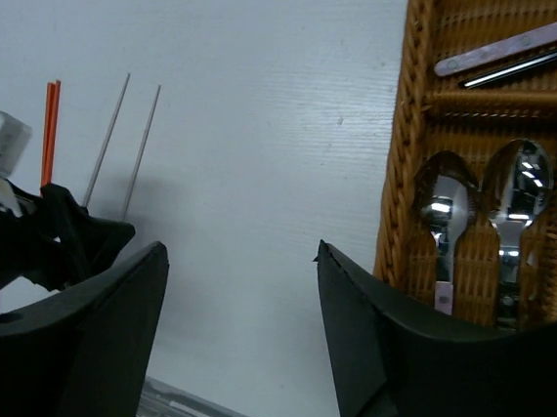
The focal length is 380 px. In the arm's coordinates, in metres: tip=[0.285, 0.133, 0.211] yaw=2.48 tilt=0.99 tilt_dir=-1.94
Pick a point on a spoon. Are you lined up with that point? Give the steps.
Spoon: at (517, 184)
Spot straight below the gripper: (344, 237)
Offset right in the picture: about 0.122 m
Offset up in the picture: about 0.038 m
Picture right, in the arm's axes = (cos(yaw), sin(yaw)) = (cos(2.48), sin(2.48)) = (-0.789, 0.614)
Picture up, in the arm's axes = (-sin(yaw), cos(yaw)) = (-0.614, -0.789)
Move = offset right * picture right + offset up * picture up = 0.122 * (-0.789, 0.614) + 0.038 * (-0.614, -0.789) = (-0.120, 0.045) m
Goal = tip + move = (0.285, 0.133) + (-0.120, 0.045) = (0.165, 0.178) m
Length of the move = sqrt((-0.120)^2 + 0.045^2) = 0.128 m
Lined up (within 0.02 m)? 0.128 >= 0.02, so no
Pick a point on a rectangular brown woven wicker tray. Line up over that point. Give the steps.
Rectangular brown woven wicker tray: at (460, 10)
Spot straight below the gripper: (344, 237)
Offset right in the picture: about 0.092 m
Offset up in the picture: about 0.170 m
Picture right, in the arm's axes = (cos(yaw), sin(yaw)) = (cos(2.48), sin(2.48)) = (-0.789, 0.614)
Picture up, in the arm's axes = (-sin(yaw), cos(yaw)) = (-0.614, -0.789)
Move = offset right * picture right + offset up * picture up = 0.092 * (-0.789, 0.614) + 0.170 * (-0.614, -0.789) = (-0.177, -0.078) m
Goal = tip + move = (0.285, 0.133) + (-0.177, -0.078) = (0.108, 0.055) m
Length of the move = sqrt((-0.177)^2 + (-0.078)^2) = 0.193 m
Lined up before moving (within 0.02 m)? 0.193 >= 0.02, so no
